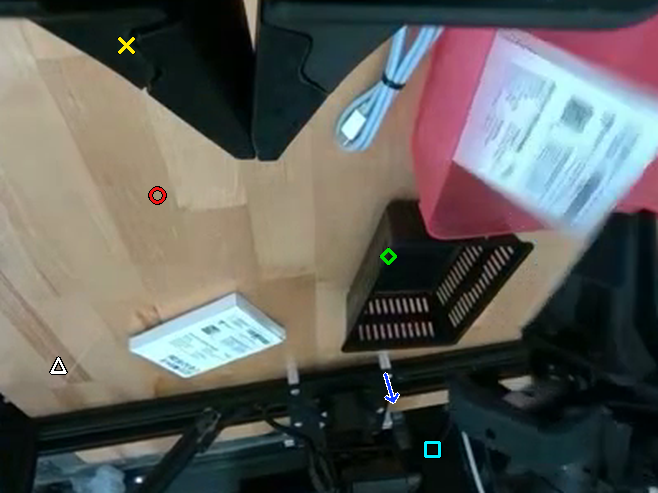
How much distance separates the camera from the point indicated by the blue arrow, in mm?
729
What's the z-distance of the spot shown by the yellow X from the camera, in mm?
60
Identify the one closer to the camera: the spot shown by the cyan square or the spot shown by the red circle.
spot shown by the red circle
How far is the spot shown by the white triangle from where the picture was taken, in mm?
518
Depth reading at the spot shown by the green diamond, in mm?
378
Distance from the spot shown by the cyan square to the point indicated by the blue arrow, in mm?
240
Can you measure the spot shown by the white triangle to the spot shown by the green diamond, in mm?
352
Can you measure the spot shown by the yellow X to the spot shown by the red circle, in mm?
311
